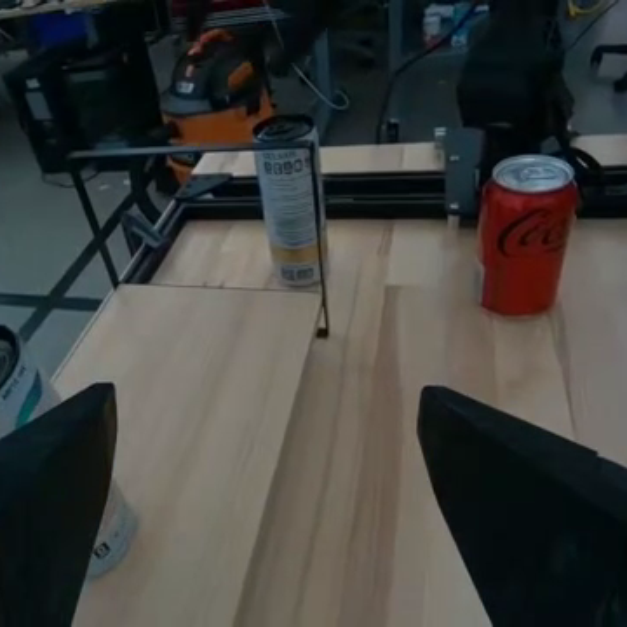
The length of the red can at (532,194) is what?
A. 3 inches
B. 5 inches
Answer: B. 5 inches
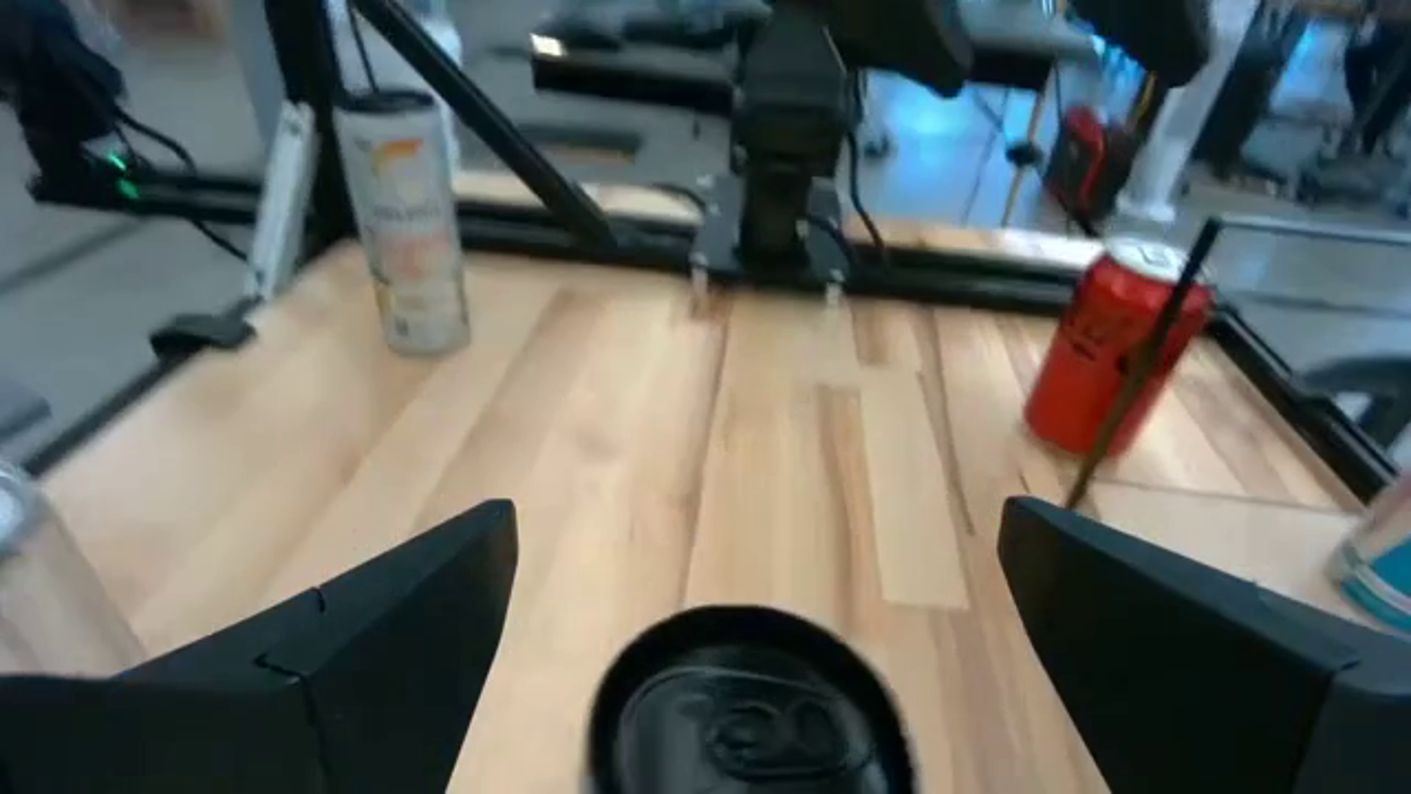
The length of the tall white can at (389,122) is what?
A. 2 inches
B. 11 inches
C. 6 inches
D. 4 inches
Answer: C. 6 inches
